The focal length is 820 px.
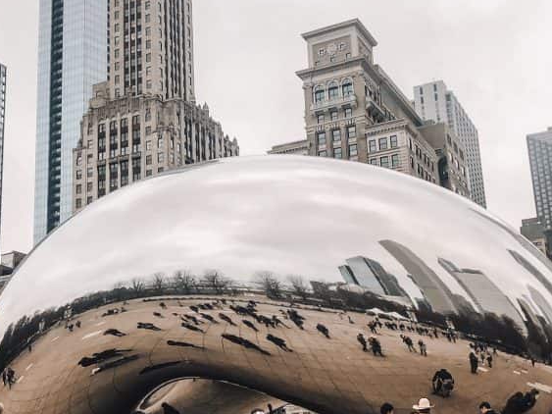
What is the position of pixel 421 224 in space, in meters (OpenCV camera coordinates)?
(2.38, 0.29, 13.51)

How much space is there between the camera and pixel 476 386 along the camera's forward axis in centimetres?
1309

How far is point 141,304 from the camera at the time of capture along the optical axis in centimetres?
1378

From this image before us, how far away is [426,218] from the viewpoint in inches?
538

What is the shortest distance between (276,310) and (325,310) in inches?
31.4

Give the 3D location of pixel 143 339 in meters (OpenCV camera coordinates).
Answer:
(-2.30, 2.31, 14.04)

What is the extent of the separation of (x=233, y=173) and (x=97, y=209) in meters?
2.71

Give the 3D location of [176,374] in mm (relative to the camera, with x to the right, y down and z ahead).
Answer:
(-1818, 3074, 14837)

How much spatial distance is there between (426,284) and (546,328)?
2.26 meters

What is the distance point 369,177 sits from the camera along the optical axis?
47.5 feet

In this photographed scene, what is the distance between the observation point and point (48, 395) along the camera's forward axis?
14628 mm

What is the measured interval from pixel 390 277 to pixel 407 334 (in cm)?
93

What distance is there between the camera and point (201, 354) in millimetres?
14013

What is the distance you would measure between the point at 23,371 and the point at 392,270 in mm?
6853

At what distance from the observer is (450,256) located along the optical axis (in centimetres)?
1323

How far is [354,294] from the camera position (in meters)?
12.9

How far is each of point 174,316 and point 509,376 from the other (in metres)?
5.57

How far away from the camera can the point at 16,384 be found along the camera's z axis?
1461 cm
